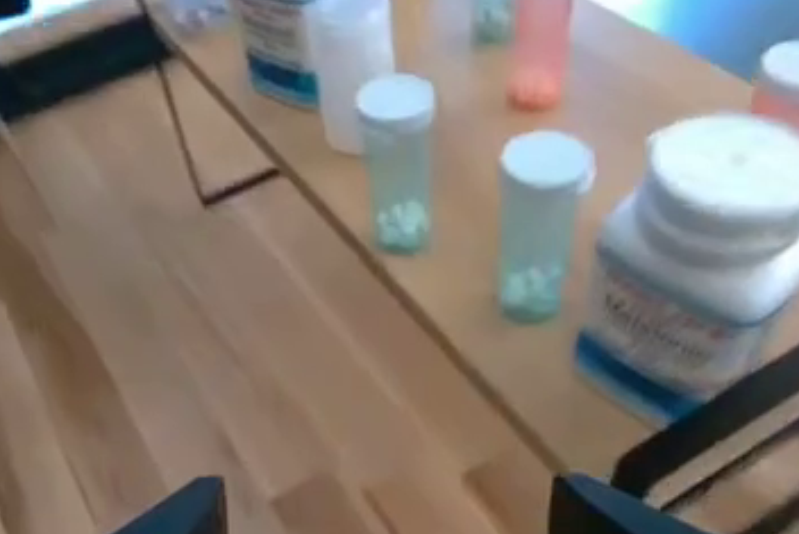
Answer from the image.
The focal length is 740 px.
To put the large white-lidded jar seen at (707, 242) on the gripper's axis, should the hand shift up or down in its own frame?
up
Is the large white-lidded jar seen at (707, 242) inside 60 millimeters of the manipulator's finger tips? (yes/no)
no
